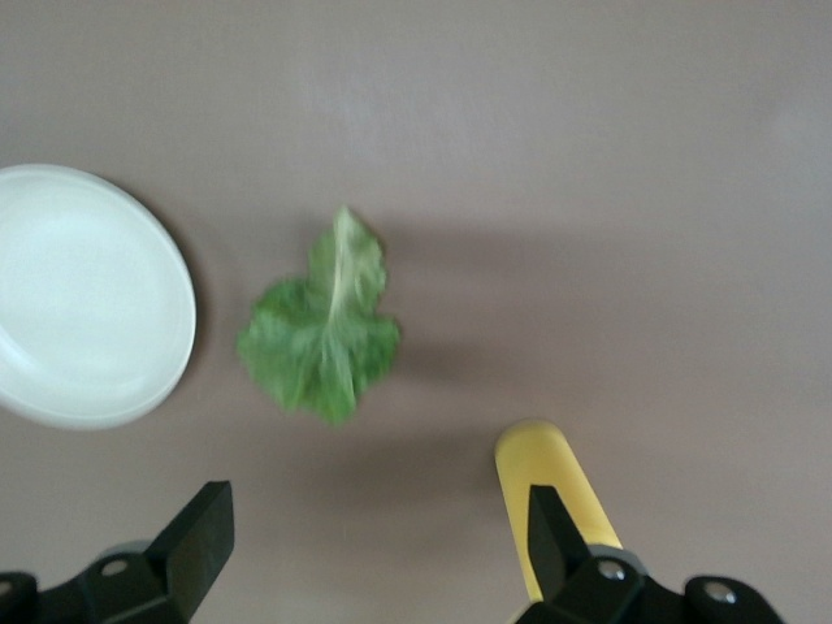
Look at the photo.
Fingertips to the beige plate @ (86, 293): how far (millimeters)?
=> Roughly 345 millimeters.
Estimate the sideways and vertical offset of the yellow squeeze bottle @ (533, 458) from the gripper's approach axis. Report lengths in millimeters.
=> 101 millimeters to the right / 77 millimeters down.
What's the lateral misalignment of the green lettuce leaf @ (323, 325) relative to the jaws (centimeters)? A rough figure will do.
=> 6 centimeters to the left.
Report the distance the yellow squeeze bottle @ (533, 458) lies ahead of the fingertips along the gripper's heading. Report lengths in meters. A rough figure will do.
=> Roughly 0.21 meters.
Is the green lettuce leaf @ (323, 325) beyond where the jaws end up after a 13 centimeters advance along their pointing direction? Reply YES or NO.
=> YES.
